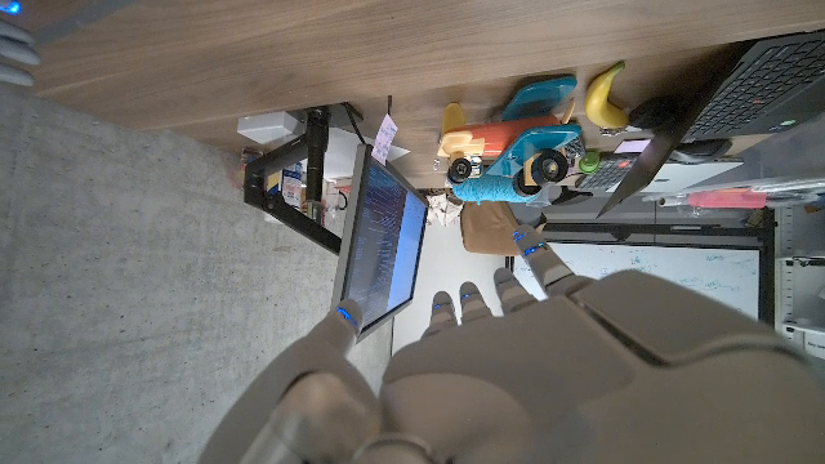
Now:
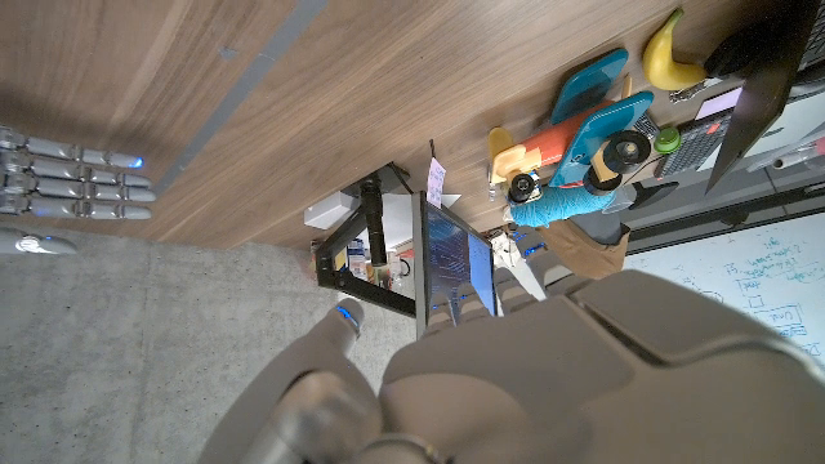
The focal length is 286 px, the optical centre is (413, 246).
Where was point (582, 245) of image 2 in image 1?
[506, 223]
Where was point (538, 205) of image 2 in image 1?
[475, 184]
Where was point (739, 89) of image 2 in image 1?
[648, 140]
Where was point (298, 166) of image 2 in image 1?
[238, 73]
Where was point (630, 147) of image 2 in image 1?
[553, 166]
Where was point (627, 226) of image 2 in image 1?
[545, 217]
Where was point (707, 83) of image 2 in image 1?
[628, 128]
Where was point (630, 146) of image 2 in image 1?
[553, 165]
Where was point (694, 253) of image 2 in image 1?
[585, 253]
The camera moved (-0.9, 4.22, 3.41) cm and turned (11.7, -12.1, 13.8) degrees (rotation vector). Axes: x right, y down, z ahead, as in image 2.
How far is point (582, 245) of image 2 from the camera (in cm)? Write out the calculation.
Same point in image 1: (506, 223)
Lens distortion: small
Corrected for the turn = (506, 223) rotated by (-11.7, 12.1, -13.8) degrees = (576, 250)
Disparity in x = 576 − 582 = -6 px, too small to triangulate
Depth ≈ 155.8 cm
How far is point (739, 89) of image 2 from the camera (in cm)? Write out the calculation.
Same point in image 1: (648, 140)
Lens distortion: small, but non-square pixels can throw off triangulation
Depth ≈ 57.0 cm
